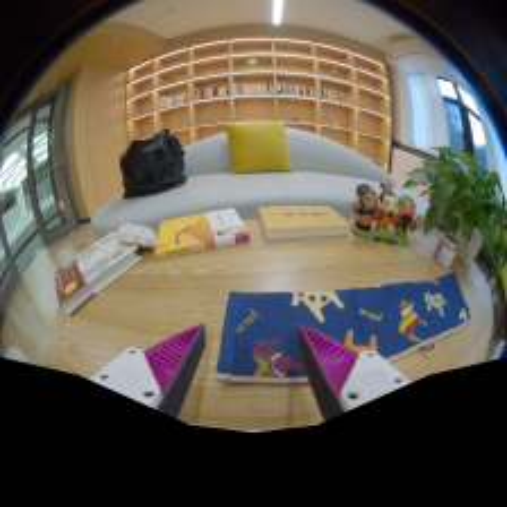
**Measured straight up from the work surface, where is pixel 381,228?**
Relative to the work surface, the height of pixel 381,228 is 2.2cm.

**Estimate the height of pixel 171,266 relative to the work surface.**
Pixel 171,266 is 0.0cm above the work surface.

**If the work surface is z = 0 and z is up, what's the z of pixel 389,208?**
Measured up from the work surface, pixel 389,208 is at 8.3cm.

